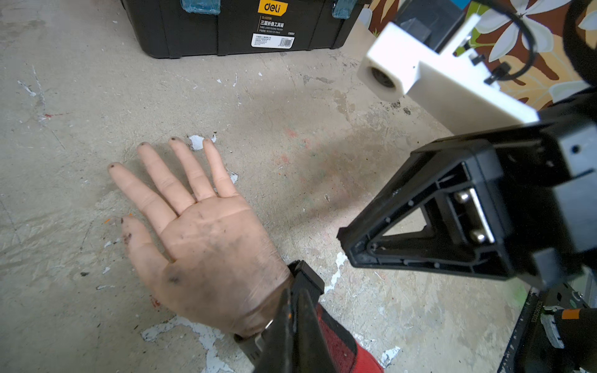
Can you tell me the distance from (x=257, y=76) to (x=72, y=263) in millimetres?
308

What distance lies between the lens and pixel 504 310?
27.9 centimetres

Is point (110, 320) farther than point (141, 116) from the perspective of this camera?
No

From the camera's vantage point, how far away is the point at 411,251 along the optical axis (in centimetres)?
12.8

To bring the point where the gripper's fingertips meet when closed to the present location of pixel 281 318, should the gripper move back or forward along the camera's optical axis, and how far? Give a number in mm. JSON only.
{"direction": "back", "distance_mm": 20}

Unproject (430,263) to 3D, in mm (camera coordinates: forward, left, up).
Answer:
(122, -78, -43)

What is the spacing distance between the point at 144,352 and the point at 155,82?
0.28 metres

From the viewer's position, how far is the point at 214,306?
0.14 metres

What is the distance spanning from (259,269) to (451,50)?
6.74 inches

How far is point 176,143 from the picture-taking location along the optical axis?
0.20 metres

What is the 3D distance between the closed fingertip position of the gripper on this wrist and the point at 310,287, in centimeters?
7.9

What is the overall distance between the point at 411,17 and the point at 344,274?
21.5 cm

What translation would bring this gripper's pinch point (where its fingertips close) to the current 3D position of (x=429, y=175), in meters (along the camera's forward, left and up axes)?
(0.017, -0.071, 0.054)

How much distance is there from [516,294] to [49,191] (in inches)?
22.14

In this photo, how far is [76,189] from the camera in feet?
0.62

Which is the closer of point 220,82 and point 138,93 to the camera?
point 138,93

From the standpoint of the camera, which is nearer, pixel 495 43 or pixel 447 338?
pixel 447 338

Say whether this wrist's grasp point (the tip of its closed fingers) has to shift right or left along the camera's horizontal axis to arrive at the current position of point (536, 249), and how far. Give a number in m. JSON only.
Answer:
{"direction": "right", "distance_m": 0.107}

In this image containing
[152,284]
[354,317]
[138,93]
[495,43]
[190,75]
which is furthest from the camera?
[495,43]

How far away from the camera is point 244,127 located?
285 mm

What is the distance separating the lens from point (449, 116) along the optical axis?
13.3 cm

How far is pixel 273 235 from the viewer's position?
0.23m

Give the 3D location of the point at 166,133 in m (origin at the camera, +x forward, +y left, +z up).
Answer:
(0.244, 0.152, 0.055)

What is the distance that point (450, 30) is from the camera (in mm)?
109

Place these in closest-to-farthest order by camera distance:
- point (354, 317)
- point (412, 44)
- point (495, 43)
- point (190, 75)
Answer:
1. point (412, 44)
2. point (354, 317)
3. point (190, 75)
4. point (495, 43)

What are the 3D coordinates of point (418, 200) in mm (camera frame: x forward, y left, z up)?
(116, -68, -9)

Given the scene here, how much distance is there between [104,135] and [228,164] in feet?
0.42
